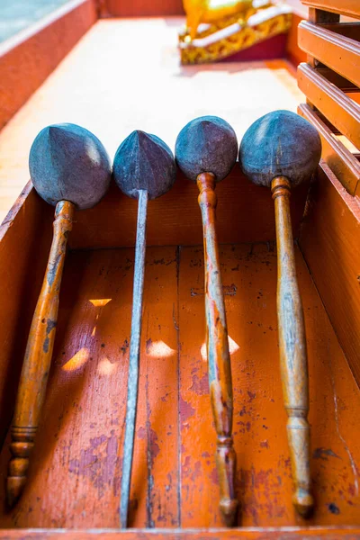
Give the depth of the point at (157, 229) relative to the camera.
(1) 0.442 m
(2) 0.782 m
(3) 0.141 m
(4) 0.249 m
2
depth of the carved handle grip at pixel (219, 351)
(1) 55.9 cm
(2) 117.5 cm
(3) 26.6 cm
1
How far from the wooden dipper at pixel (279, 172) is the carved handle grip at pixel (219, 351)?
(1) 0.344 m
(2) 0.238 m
2
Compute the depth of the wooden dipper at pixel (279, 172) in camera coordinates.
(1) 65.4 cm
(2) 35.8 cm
1
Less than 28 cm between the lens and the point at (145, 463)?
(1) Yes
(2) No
2
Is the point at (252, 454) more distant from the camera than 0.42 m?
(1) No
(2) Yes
2
